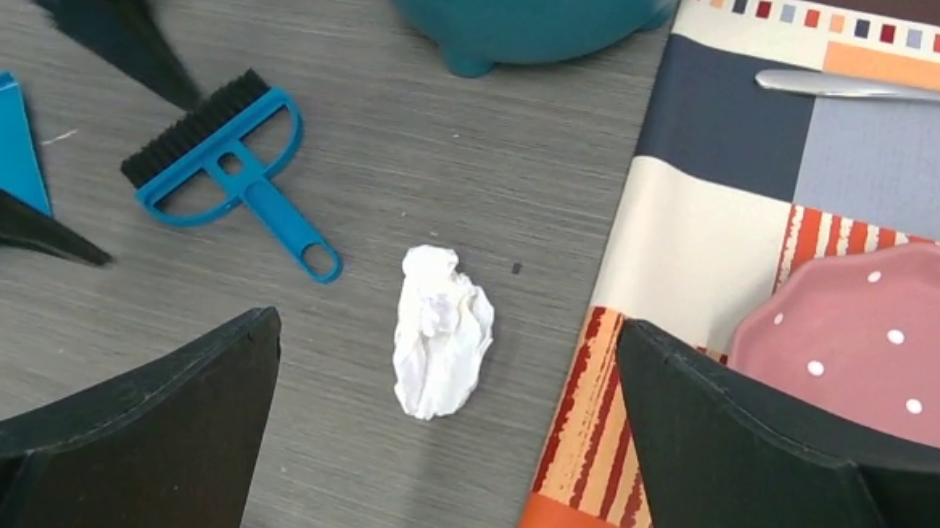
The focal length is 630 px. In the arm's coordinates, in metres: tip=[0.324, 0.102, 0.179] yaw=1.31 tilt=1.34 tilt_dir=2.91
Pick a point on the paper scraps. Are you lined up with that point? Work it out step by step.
Paper scraps: at (443, 330)
Where the gripper would land if lowered straight down: (490, 448)
Offset right in the picture ≈ -0.021 m
Offset up in the picture ≈ 0.051 m
Picture right, in the arm's axes = (cos(yaw), sin(yaw)) = (cos(1.31), sin(1.31)) = (0.258, 0.966)
Picture up, in the arm's axes = (-sin(yaw), cos(yaw)) = (-0.966, 0.258)
Move = offset right × picture right + offset up × picture up = -0.021 × (0.258, 0.966) + 0.051 × (-0.966, 0.258) = (-0.055, -0.007) m
New position = tip + move = (0.324, 0.102) + (-0.055, -0.007) = (0.269, 0.095) m
Length of the move = √((-0.055)² + (-0.007)²) = 0.055 m
Lined up (within 0.02 m)? 0.055 ≥ 0.02, so no
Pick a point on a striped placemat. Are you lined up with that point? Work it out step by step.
Striped placemat: at (713, 108)
Where the gripper would land if lowered straight down: (490, 448)
Offset right in the picture ≈ 0.130 m
Offset up in the picture ≈ 0.184 m
Picture right, in the arm's axes = (cos(yaw), sin(yaw)) = (cos(1.31), sin(1.31)) = (0.258, 0.966)
Picture up, in the arm's axes = (-sin(yaw), cos(yaw)) = (-0.966, 0.258)
Move = offset right × picture right + offset up × picture up = 0.130 × (0.258, 0.966) + 0.184 × (-0.966, 0.258) = (-0.144, 0.173) m
New position = tip + move = (0.324, 0.102) + (-0.144, 0.173) = (0.180, 0.275) m
Length of the move = √((-0.144)² + 0.173²) = 0.225 m
Lined up (within 0.02 m)? 0.225 ≥ 0.02, so no
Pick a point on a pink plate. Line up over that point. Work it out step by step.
Pink plate: at (858, 366)
Where the gripper would land if lowered straight down: (490, 448)
Offset right in the picture ≈ 0.168 m
Offset up in the picture ≈ 0.032 m
Picture right, in the arm's axes = (cos(yaw), sin(yaw)) = (cos(1.31), sin(1.31)) = (0.258, 0.966)
Picture up, in the arm's axes = (-sin(yaw), cos(yaw)) = (-0.966, 0.258)
Move = offset right × picture right + offset up × picture up = 0.168 × (0.258, 0.966) + 0.032 × (-0.966, 0.258) = (0.012, 0.171) m
New position = tip + move = (0.324, 0.102) + (0.012, 0.171) = (0.336, 0.273) m
Length of the move = √(0.012² + 0.171²) = 0.171 m
Lined up to begin with (within 0.02 m)? 0.171 ≥ 0.02, so no
